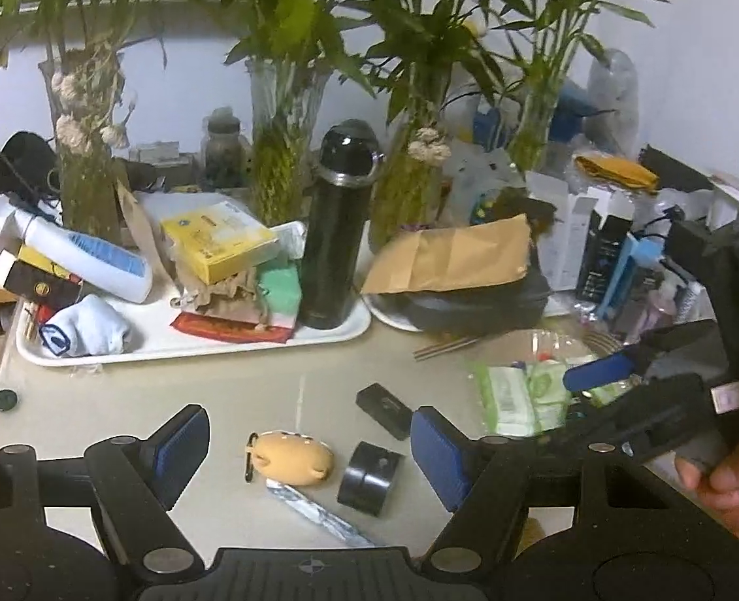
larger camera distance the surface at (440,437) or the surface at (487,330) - The surface at (487,330).
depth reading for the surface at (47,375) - 42.4 centimeters.
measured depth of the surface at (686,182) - 114.6 centimeters.
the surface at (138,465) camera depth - 9.3 centimeters.
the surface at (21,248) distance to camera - 45.0 centimeters.
